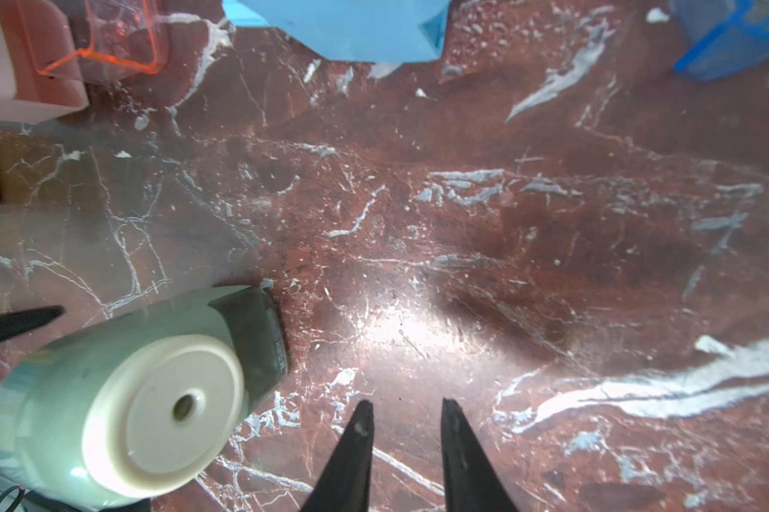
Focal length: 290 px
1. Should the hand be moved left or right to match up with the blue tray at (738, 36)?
The answer is right.
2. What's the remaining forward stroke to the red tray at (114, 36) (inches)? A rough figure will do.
Around 5 in to go.
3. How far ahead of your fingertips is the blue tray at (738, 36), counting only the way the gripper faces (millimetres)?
Estimated 18 mm.
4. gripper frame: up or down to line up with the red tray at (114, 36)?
The gripper should go up.
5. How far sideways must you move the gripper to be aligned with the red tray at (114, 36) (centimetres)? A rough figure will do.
That's 16 cm left.
